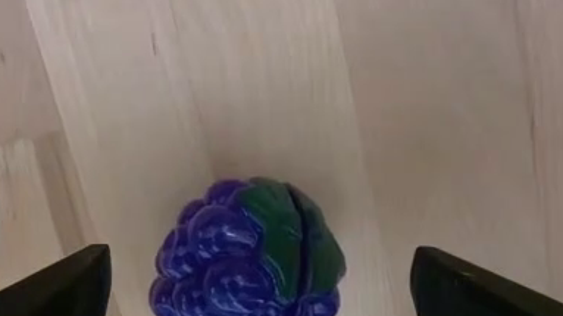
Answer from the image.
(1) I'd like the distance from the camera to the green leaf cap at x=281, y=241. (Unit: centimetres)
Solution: ~11.4 centimetres.
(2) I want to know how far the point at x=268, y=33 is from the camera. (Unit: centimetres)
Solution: ~14.2 centimetres.
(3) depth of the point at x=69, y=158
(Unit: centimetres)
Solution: ~15.0 centimetres.
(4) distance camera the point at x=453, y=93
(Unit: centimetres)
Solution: ~14.2 centimetres.
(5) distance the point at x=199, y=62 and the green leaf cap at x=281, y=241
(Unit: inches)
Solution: ~2.5 inches.
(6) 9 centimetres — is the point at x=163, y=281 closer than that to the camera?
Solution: No.
